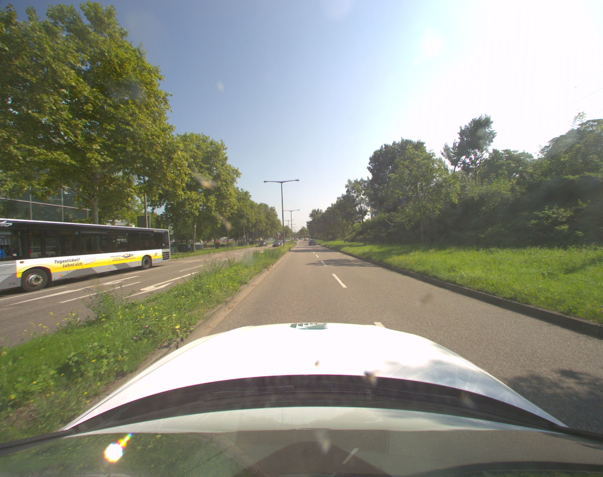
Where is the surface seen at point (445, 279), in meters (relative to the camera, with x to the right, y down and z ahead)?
(4.40, 1.31, 7.11)

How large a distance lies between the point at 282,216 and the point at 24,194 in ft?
80.8

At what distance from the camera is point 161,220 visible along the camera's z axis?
92.5 feet

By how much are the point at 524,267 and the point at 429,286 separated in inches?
133

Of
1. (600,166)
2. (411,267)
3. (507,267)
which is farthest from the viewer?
(600,166)

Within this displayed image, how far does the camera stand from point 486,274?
22.7 ft

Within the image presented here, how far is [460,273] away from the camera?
6927 millimetres

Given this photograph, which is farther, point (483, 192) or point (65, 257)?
point (483, 192)

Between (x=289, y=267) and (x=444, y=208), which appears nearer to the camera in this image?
(x=289, y=267)

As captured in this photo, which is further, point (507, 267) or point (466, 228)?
point (466, 228)

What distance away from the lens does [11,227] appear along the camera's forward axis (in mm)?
7880

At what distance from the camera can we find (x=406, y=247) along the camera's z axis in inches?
793

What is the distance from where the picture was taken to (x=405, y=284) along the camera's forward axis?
7506 mm

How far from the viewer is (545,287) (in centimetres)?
502

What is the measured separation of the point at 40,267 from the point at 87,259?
1.67 meters

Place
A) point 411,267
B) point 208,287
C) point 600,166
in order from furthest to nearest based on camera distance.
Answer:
point 600,166
point 411,267
point 208,287

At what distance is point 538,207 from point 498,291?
12.0 m

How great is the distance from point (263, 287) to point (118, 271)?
42.3 feet

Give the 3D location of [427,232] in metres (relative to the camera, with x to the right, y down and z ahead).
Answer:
(12.13, -0.45, 22.46)

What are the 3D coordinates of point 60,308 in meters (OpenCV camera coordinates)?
(-6.22, 1.77, 5.73)

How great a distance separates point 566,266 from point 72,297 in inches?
609

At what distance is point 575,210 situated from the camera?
411 inches

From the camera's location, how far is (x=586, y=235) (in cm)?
940
